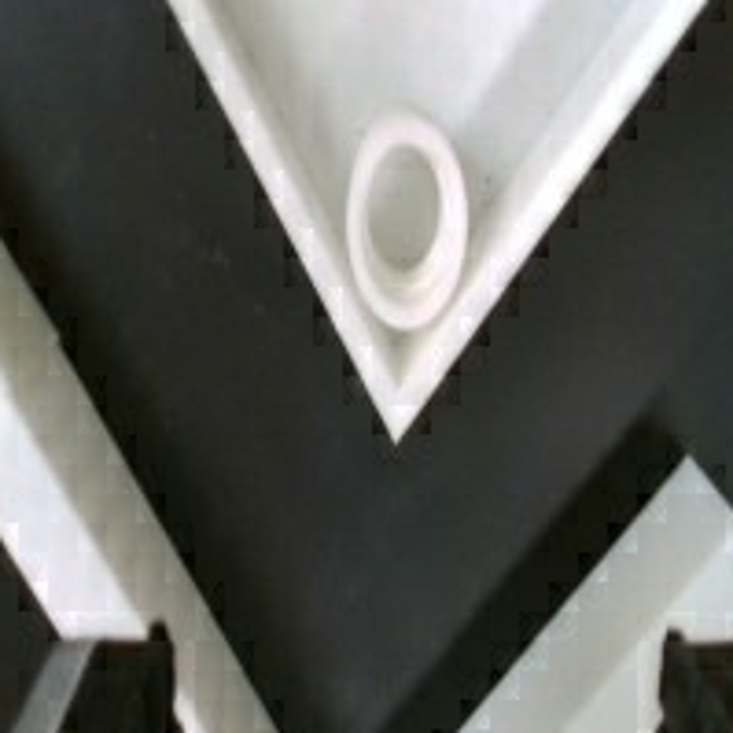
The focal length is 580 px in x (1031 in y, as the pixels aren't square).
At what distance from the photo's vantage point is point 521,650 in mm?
211

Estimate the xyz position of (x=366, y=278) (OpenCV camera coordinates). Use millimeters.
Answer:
(0, -14, 159)

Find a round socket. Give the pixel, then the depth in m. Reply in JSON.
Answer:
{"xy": [410, 215], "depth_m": 0.182}

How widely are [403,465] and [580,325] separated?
6.4 centimetres

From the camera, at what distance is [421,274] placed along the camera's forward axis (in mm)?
173

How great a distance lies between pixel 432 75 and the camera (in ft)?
0.577

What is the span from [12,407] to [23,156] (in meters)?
0.047

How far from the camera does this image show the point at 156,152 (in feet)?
0.597

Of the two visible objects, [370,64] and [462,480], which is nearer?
[370,64]

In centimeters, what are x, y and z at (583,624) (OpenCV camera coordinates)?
(7.2, 4.8, 19.3)

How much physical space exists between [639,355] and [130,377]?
0.169 meters

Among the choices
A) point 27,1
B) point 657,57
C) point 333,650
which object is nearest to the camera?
point 657,57

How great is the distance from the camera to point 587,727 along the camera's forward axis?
7.16 inches

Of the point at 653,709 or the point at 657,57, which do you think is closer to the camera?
the point at 657,57

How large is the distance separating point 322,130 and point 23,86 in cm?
9.0

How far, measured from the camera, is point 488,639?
210mm

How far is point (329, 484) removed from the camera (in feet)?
0.658

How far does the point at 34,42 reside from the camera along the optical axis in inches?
6.94
